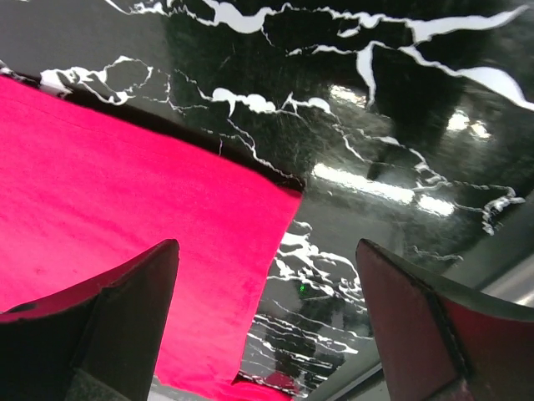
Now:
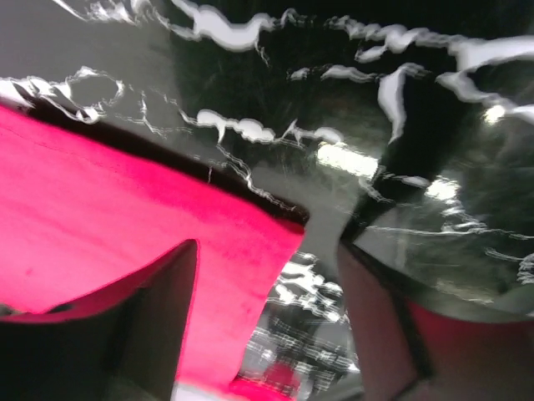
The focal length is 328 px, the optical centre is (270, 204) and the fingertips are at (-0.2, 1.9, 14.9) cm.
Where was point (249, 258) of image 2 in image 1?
[252, 230]
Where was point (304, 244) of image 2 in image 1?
[300, 211]
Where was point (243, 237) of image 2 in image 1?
[248, 207]
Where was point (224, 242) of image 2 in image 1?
[231, 214]
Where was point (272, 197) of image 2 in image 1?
[274, 165]
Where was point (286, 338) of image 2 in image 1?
[286, 321]
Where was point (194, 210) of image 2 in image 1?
[206, 182]
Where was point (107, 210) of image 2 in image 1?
[125, 190]
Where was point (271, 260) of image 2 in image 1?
[272, 230]
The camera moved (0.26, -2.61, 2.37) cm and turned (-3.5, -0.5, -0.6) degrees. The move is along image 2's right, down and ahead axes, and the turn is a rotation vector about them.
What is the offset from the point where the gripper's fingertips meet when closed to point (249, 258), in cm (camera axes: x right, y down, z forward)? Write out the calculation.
In image 1: (252, 230)
Lens distortion: small
Corrected for the turn = (252, 230) rotated by (3.5, 0.5, 0.6) degrees = (255, 210)
Shift in y = 210 - 258 = -48 px
Pixels from centre = 210 - 204 = 6 px
Depth = (focal length * move down - pixels from centre * move ahead) / shift = (328 * (-2.61) - 6 * 2.37) / (-48) = (-856.08 - 14.22) / (-48) = -870.3 / (-48) = 18.1 cm
Right of the camera = (x - centre x) * depth / focal length = (249 - 270) * 18.1 / 328 = -1.2 cm
Down from the camera = (y - centre y) * depth / focal length = (258 - 204) * 18.1 / 328 = 3.0 cm
From the fingertips = (right, down, depth) - fingertips = (-1.2, 3.0, 18.1) - (-0.2, 1.9, 14.9) = (-1.0, 1.1, 3.2) cm
Would closing now pinch that exact spot? no
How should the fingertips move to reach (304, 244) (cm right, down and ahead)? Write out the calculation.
In image 1: (300, 211)
Lens distortion: small
Corrected for the turn = (300, 211) rotated by (3.5, 0.5, 0.6) degrees = (303, 191)
Shift in y = 191 - 244 = -53 px
Pixels from centre = 191 - 204 = -13 px
Depth = (focal length * move down - pixels from centre * move ahead) / shift = (328 * (-2.61) - (-13) * 2.37) / (-53) = (-856.08 - (-30.81)) / (-53) = -825.27 / (-53) = 15.6 cm
Right of the camera = (x - centre x) * depth / focal length = (304 - 270) * 15.6 / 328 = 1.6 cm
Down from the camera = (y - centre y) * depth / focal length = (244 - 204) * 15.6 / 328 = 1.9 cm
From the fingertips = (right, down, depth) - fingertips = (1.6, 1.9, 15.6) - (-0.2, 1.9, 14.9) = (1.8, 0.0, 0.7) cm
Would closing now pinch that exact spot? yes
